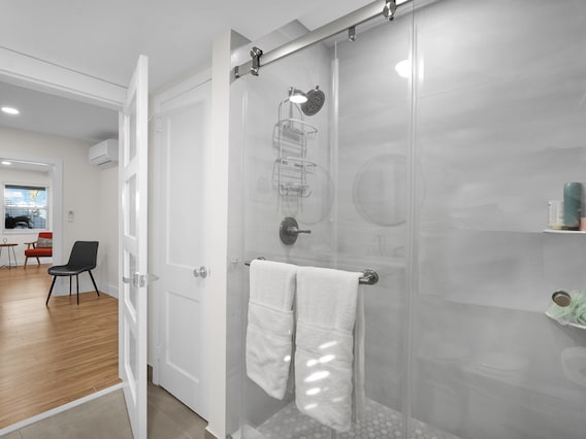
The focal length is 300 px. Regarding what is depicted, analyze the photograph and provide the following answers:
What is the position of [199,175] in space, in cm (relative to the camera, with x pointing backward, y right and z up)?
(-186, -58, 27)

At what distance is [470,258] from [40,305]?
5.03 meters

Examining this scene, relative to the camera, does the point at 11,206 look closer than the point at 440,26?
No

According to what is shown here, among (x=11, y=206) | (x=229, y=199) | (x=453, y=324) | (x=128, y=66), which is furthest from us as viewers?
(x=11, y=206)

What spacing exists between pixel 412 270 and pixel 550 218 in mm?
505

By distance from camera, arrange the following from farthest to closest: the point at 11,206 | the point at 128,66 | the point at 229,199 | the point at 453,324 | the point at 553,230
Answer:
1. the point at 11,206
2. the point at 128,66
3. the point at 229,199
4. the point at 453,324
5. the point at 553,230

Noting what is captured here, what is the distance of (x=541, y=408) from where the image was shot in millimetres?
1129

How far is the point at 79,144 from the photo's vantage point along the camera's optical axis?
4669 millimetres

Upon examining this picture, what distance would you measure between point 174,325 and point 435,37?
217 centimetres

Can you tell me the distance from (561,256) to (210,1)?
1.71m

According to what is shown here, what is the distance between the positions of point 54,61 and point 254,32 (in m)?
1.28

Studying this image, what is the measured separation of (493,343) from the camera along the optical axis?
3.97 feet

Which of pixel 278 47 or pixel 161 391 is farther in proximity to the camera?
pixel 161 391

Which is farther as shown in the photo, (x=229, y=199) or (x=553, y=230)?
(x=229, y=199)

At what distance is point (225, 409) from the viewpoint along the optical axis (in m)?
1.56

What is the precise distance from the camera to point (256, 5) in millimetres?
1327

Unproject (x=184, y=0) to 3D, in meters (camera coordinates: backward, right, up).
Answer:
(-1.29, -0.47, 0.95)

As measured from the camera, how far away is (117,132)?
4.38m

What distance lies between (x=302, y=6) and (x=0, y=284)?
256 inches

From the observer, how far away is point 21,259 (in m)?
6.96

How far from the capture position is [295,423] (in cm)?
134

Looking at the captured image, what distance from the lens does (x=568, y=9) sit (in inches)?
41.4

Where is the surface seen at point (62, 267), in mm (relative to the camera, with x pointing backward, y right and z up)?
(-4147, -3227, -672)
